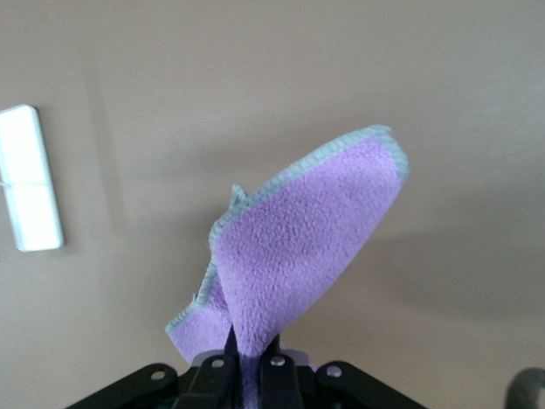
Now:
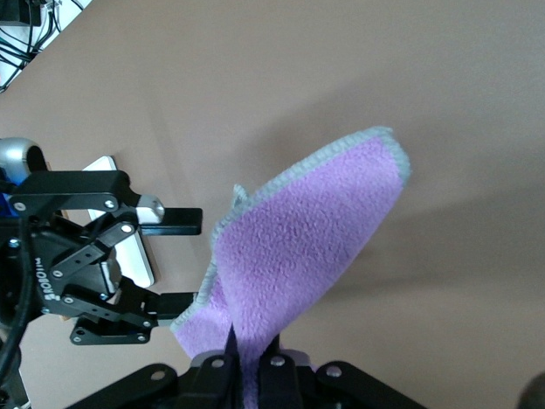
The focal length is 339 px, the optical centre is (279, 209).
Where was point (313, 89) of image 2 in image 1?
[248, 88]
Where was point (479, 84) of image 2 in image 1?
[383, 117]
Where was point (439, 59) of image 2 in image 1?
[356, 89]
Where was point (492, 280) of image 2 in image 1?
[366, 281]
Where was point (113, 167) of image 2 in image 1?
[35, 119]
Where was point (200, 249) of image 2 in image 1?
[117, 218]
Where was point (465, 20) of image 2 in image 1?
[380, 61]
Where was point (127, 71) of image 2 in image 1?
[65, 22]
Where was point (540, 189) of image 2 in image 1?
[412, 213]
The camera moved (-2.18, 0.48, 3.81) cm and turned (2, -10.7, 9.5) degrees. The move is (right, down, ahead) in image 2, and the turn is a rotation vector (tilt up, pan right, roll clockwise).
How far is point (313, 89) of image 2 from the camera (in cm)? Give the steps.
In image 1: (248, 88)
Lens distortion: small
Corrected for the turn = (248, 88) rotated by (-2, 10.7, -9.5) degrees = (293, 103)
Disparity in x = 293 − 313 = -20 px
Pixels from centre = 293 − 279 = 14 px
Depth = (focal length × move right − pixels from centre × move ahead) ÷ disparity = (339 × (-2.18) − 14 × 3.81) ÷ (-20) = (-739.02 − 53.34) ÷ (-20) = -792.36 ÷ (-20) = 39.6 cm
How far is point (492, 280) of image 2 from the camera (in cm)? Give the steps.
In image 1: (366, 281)
Lens distortion: small
Corrected for the turn = (366, 281) rotated by (-2, 10.7, -9.5) degrees = (451, 277)
Disparity in x = 451 − 492 = -41 px
Pixels from centre = 451 − 279 = 172 px
Depth = (focal length × move right − pixels from centre × move ahead) ÷ disparity = (339 × (-2.18) − 172 × 3.81) ÷ (-41) = (-739.02 − 655.32) ÷ (-41) = -1394.34 ÷ (-41) = 34.0 cm
